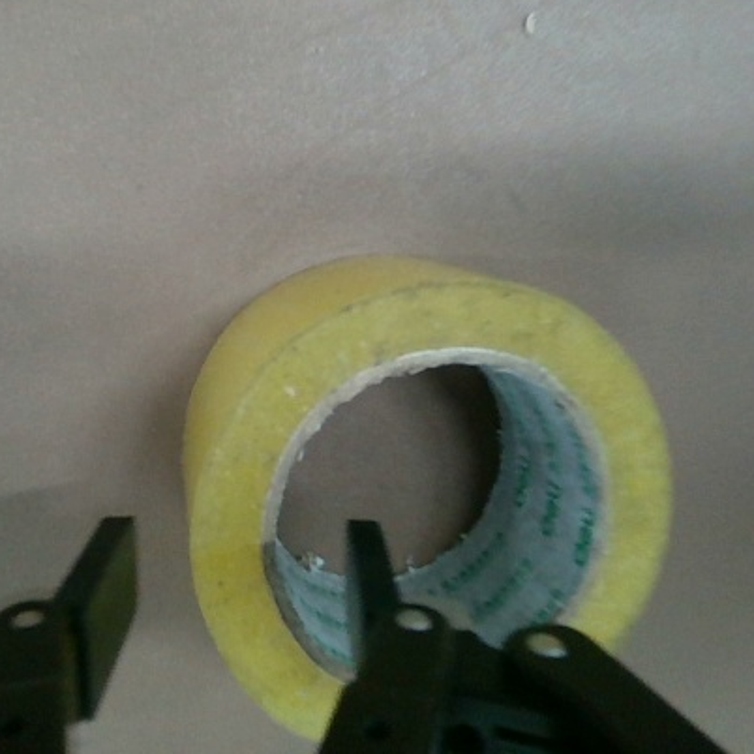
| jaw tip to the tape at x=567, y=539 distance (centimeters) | 7.6 |
